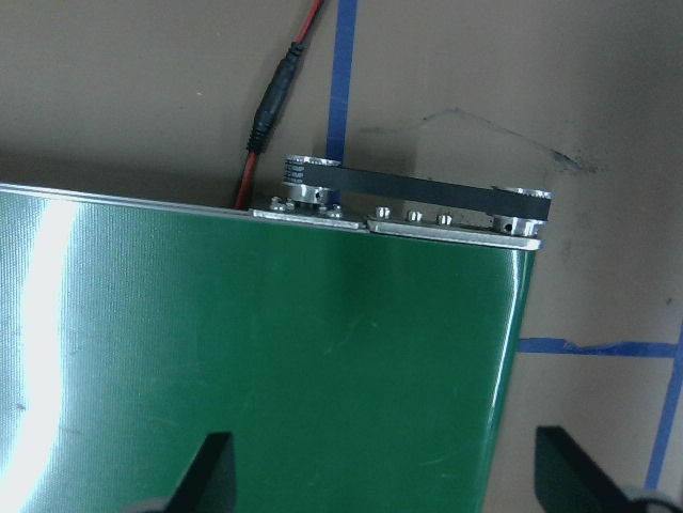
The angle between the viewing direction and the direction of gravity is 13°.
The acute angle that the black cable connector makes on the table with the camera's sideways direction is 66°.
